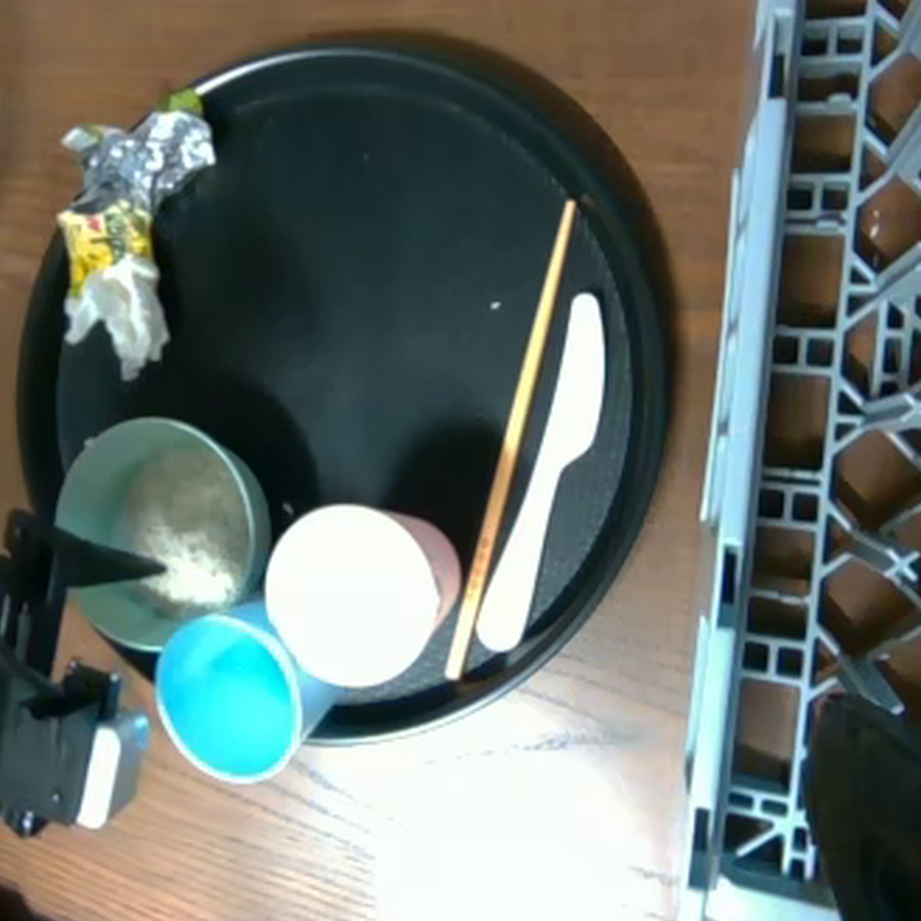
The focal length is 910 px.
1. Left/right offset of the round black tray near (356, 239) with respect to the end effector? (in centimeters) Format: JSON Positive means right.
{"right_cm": 0.4}
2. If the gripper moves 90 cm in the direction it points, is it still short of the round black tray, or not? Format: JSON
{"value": false}
